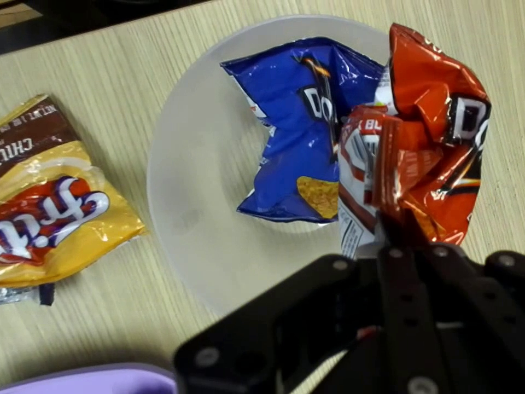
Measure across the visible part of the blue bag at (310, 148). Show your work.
Physical span ≈ 11.9 cm
Endpoints: (298, 40), (319, 222)
Span in pixels = √((319 - 298)² + (222 - 40)²) = 183 px
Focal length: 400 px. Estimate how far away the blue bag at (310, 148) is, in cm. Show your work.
Distance = focal length × physical span / span in pixels = 400 × 11.9 / 183 = 26.0 cm
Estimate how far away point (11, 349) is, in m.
0.305
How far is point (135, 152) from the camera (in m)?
0.300
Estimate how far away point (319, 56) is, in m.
0.244
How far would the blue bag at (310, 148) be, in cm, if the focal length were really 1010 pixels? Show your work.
Distance = focal length × physical span / span in pixels = 1010 × 11.9 / 183 = 65.7 cm
